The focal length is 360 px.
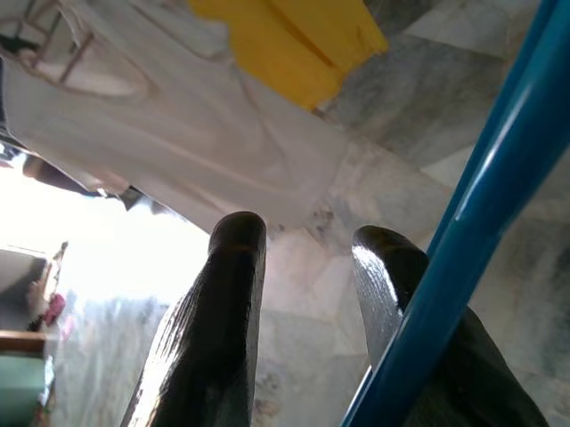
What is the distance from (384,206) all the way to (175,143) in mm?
514

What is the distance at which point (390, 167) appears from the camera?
3.037 feet

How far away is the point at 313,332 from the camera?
3.024 feet

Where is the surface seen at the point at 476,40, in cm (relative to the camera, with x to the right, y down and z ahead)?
(46.3, -42.5, 88.0)

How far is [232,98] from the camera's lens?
68.0cm

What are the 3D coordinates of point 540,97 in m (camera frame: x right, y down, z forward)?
(0.037, -0.017, 0.053)

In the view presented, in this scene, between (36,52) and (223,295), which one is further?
(36,52)

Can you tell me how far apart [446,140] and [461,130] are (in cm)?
3.9

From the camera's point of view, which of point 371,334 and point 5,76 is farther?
point 5,76

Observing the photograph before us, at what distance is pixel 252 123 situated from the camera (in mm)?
732

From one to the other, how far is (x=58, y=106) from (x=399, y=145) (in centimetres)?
74.7

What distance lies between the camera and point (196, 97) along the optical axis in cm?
64.4

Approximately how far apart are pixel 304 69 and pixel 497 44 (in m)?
0.457

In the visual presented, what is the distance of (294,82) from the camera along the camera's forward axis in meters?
0.921

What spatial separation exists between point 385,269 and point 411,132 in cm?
91.7

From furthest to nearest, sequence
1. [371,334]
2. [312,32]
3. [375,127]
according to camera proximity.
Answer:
[375,127] > [312,32] > [371,334]

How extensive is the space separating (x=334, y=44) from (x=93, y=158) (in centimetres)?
60.0

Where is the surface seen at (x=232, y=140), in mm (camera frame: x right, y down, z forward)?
(-114, -148, 732)

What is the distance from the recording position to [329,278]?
3.092 ft

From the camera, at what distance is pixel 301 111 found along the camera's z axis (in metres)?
0.793

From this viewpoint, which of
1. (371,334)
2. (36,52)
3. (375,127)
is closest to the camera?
(371,334)

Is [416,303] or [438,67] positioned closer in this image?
[416,303]

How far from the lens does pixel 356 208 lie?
3.132ft
